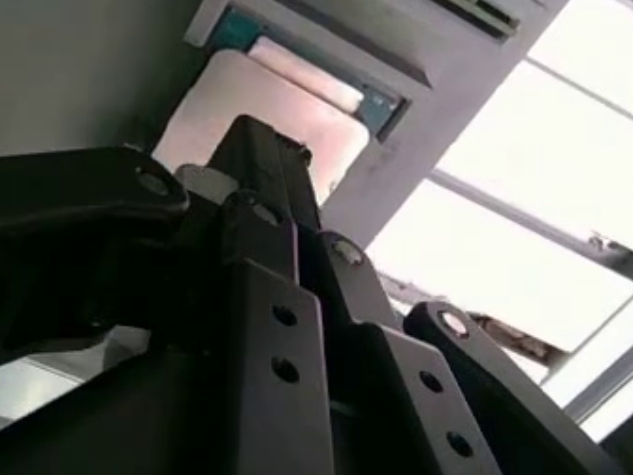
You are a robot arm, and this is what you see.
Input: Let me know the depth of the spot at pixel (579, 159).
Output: About 213 mm from the camera.
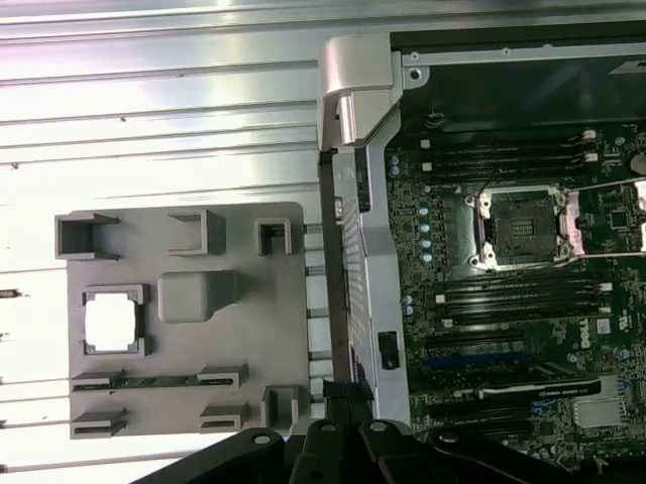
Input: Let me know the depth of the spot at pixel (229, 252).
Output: About 370 mm from the camera.
